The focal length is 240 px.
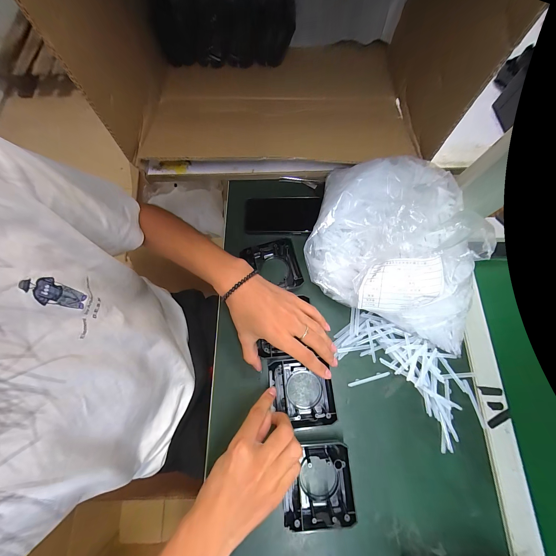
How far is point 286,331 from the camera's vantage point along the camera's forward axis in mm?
302

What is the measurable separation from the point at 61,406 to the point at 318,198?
1.491 feet

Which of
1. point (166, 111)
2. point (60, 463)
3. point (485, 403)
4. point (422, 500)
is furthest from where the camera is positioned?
point (166, 111)

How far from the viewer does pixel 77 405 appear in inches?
10.32

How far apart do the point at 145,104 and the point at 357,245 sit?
0.585 metres

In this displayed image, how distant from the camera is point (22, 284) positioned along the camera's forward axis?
0.677ft

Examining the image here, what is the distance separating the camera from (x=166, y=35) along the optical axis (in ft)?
1.741

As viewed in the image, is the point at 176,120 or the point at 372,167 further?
the point at 176,120

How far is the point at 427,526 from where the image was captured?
1.021ft

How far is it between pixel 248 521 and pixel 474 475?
0.312 m

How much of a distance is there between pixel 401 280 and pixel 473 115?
522 millimetres

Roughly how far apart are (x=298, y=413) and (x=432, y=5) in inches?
35.25

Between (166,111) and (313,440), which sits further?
(166,111)

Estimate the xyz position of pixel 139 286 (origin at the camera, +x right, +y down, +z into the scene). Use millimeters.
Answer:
(-237, 14, 412)

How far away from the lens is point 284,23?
530 mm

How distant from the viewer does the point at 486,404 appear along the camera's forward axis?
1.169 ft

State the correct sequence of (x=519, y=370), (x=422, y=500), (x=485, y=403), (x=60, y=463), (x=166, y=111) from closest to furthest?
1. (x=60, y=463)
2. (x=422, y=500)
3. (x=485, y=403)
4. (x=519, y=370)
5. (x=166, y=111)

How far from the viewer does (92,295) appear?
0.282 m

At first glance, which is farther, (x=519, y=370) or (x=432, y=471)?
(x=519, y=370)

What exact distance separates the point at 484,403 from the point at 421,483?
5.86 inches

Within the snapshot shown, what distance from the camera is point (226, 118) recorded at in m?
0.498

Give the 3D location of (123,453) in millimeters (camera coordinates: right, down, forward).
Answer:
(-223, 255, 349)

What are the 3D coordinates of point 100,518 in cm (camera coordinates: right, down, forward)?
(-65.5, 88.4, 88.6)
